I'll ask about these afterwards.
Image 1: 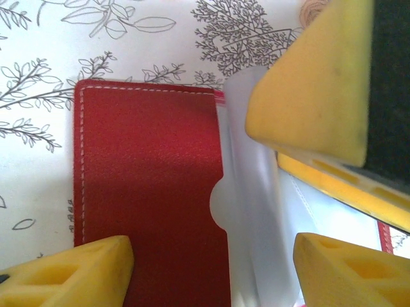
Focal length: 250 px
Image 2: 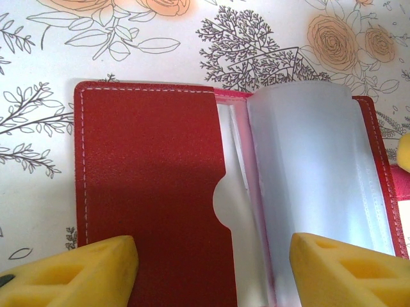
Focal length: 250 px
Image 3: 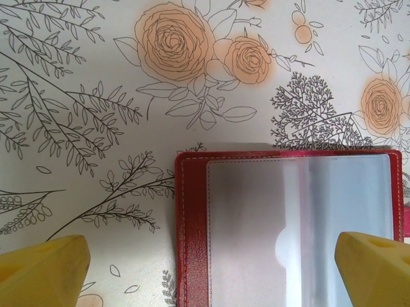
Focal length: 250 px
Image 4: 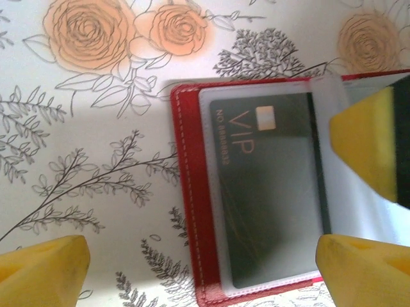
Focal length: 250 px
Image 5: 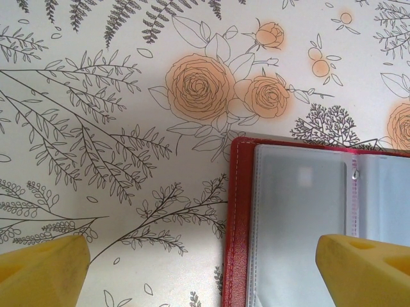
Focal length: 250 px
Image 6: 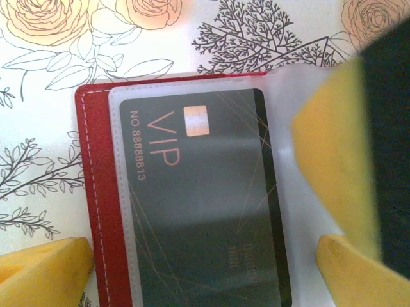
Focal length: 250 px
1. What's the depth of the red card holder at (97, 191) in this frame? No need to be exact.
approximately 9 centimeters
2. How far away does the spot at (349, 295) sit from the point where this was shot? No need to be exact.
approximately 8 centimeters
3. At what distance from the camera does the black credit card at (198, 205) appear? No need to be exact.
approximately 9 centimeters
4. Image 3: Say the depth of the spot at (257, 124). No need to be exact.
approximately 14 centimeters
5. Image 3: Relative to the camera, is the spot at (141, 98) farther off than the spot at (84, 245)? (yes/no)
yes
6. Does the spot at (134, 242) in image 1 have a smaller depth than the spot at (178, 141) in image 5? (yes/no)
yes
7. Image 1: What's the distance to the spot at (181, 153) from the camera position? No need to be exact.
approximately 11 centimeters
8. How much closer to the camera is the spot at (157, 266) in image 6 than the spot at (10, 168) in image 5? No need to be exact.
3 centimeters
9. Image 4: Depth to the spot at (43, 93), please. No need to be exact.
approximately 11 centimeters
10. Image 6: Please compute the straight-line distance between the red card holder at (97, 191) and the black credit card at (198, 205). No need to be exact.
approximately 4 centimeters
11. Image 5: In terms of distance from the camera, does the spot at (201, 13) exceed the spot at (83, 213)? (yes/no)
yes
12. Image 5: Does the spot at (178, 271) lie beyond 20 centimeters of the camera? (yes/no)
no
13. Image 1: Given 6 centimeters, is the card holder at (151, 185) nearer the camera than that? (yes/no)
no
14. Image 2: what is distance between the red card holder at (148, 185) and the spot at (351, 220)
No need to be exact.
approximately 9 centimeters
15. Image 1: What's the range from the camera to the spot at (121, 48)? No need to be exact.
approximately 11 centimeters
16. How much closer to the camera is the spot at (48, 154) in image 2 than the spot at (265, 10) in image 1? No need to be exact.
5 centimeters
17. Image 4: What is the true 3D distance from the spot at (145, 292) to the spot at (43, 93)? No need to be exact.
approximately 10 centimeters
